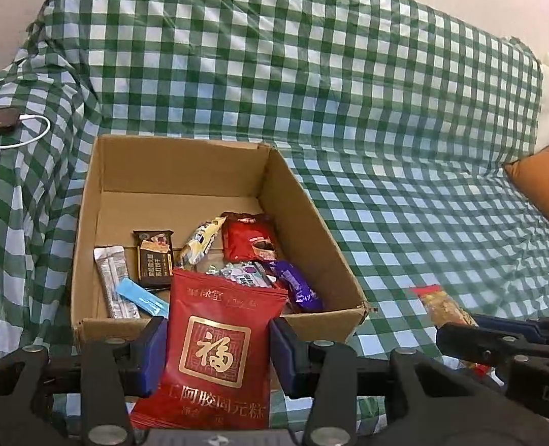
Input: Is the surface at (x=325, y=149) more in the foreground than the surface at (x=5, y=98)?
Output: no
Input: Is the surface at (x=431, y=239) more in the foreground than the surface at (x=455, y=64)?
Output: yes
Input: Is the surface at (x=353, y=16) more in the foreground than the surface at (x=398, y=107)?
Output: yes
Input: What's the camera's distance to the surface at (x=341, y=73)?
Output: 0.845 metres
